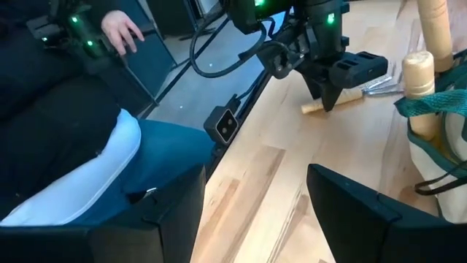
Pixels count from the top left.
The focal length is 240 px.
How much should the hand move up or down, in its own frame, to line up with the wooden handle at (433, 14)? I need it in metres. Positive means down. -0.078
Fingertips to the bag at (438, 156), what's the distance? I need it in metres. 0.163
What is the remaining forward travel for the fingers to reach the wooden handle at (433, 14)? I need it in metres. 0.112
